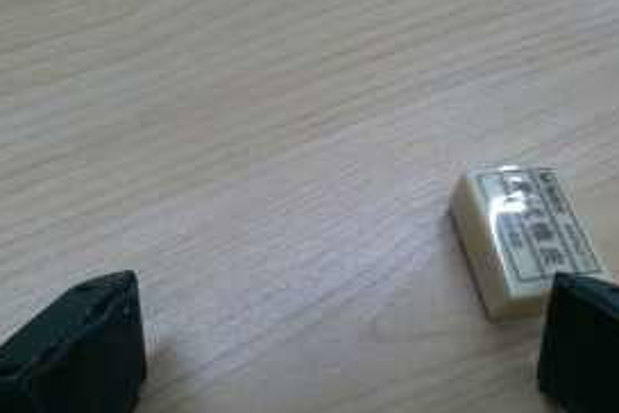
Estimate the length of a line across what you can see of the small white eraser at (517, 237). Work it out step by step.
Actual size ≈ 2.4 cm
Edge pixels: (470, 255), (579, 216)
Size in the image = √((579 - 470)² + (255 - 216)²) = 116 px
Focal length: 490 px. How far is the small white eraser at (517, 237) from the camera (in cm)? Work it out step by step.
Distance from the camera = focal length × actual size / size in the image = 490 × 2.4 / 116 = 10.1 cm
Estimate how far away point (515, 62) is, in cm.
14.6
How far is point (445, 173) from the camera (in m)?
0.13
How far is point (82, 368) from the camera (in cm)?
7.0
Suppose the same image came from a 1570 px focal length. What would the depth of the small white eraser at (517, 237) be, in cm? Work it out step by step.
Distance from the camera = focal length × actual size / size in the image = 1570 × 2.4 / 116 = 32.5 cm
